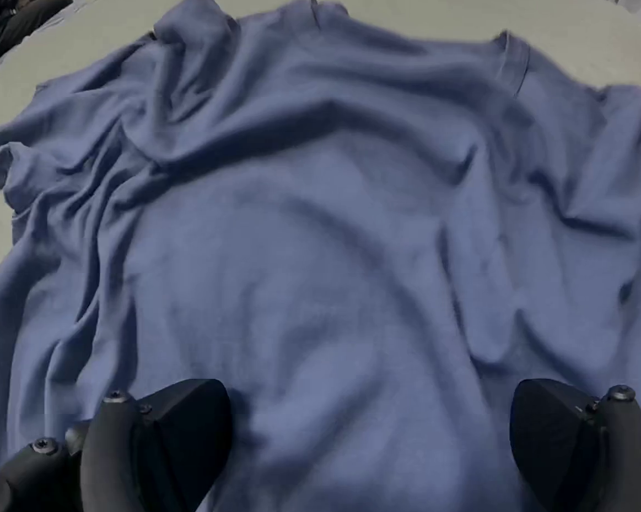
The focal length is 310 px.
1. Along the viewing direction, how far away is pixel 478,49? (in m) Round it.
0.19 metres.
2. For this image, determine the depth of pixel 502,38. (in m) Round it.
0.20 metres.
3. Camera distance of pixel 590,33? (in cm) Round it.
22 centimetres.
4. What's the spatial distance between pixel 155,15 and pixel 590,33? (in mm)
526 millimetres.
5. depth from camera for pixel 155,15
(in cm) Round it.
24 centimetres.
